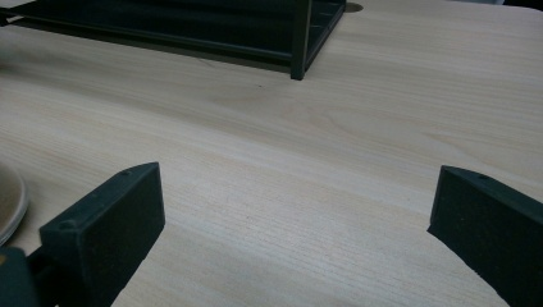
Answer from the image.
Question: Does the spot at 59,125 appear closer to the camera than the spot at 413,90 in this picture? Return a boolean.
Answer: true

Question: What's the camera's distance to the spot at 151,150 (cm)?
Answer: About 24.4 cm from the camera.

Question: Quick one: the spot at 509,236 or the spot at 445,267, which is farther out from the camera?
Answer: My answer is the spot at 445,267.

Question: Under 20 cm from the camera, the spot at 235,49? Return a boolean.
Answer: false

Question: Can you tell how far the spot at 228,294 is from the camera (cm)?
Answer: It's about 15.5 cm away.

Question: In three-dimensional space, how far apart are the spot at 445,267 and the spot at 228,294 (cm)?
Answer: Approximately 13.0 cm.

